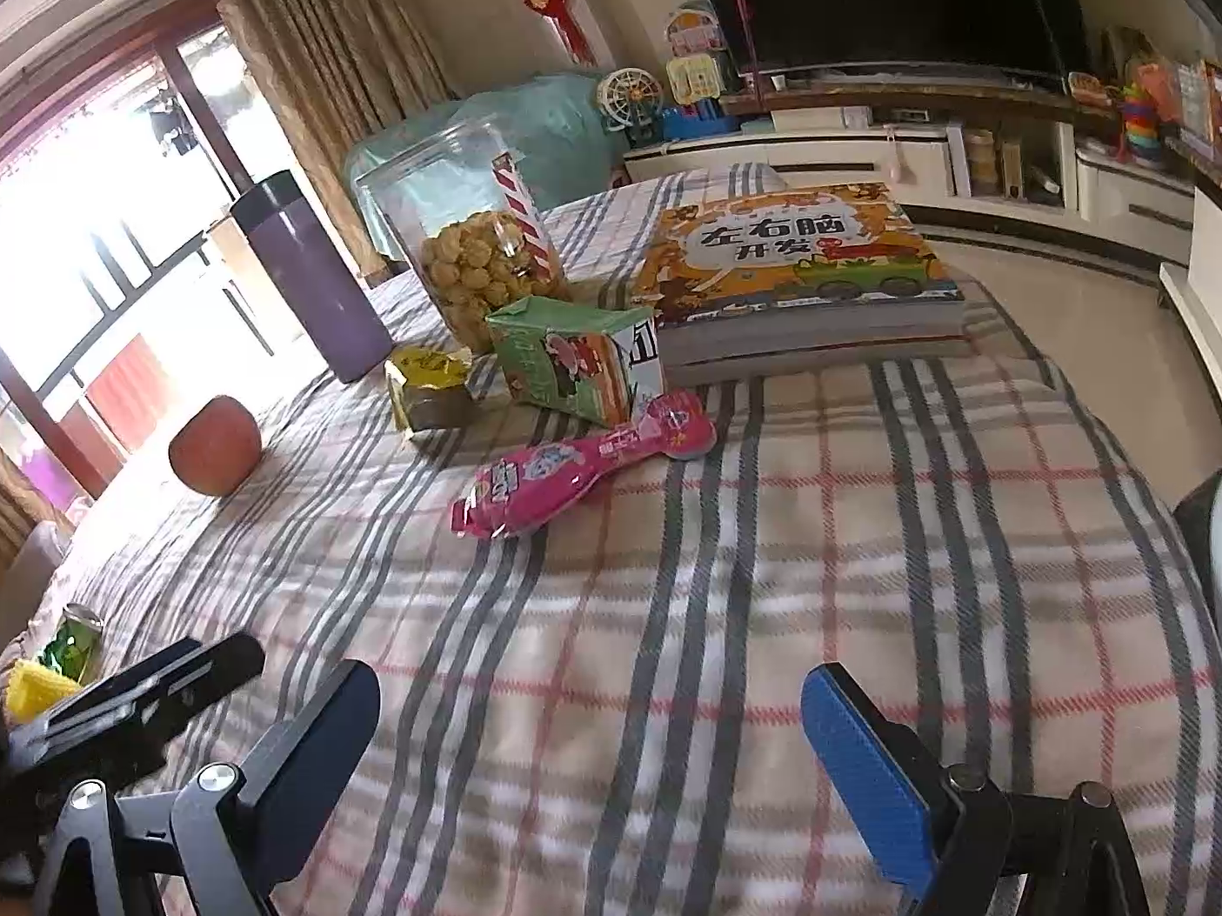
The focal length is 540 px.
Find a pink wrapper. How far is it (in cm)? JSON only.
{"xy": [519, 491], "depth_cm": 19.7}
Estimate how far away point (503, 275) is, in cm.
32.0
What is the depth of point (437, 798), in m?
0.146
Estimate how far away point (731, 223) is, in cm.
28.7
